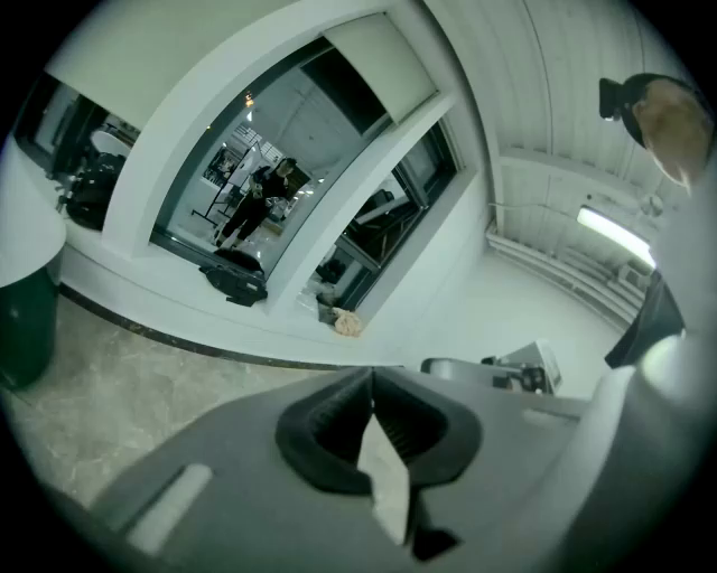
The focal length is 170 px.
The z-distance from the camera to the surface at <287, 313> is 40 inches.
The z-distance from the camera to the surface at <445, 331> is 96 inches.
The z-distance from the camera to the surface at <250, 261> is 43 inches.
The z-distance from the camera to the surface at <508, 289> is 82 inches.
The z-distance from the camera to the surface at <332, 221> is 33 inches.
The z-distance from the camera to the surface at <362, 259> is 57 inches.
